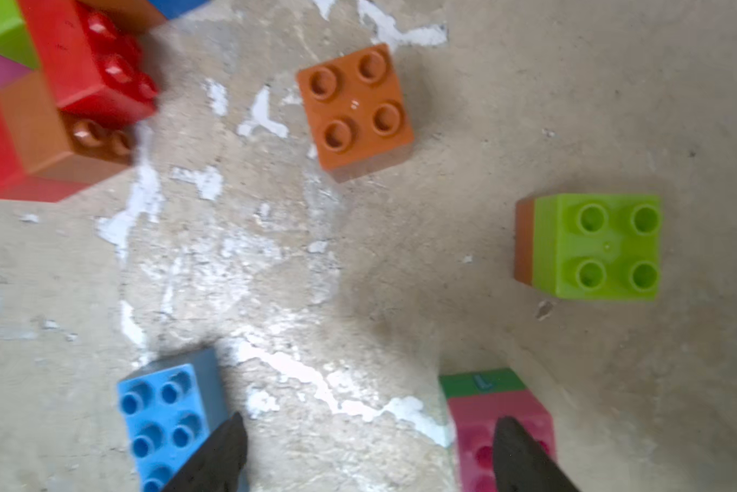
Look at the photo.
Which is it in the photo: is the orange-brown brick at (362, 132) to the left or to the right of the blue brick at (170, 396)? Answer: right
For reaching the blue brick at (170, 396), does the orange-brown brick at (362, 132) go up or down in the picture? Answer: down
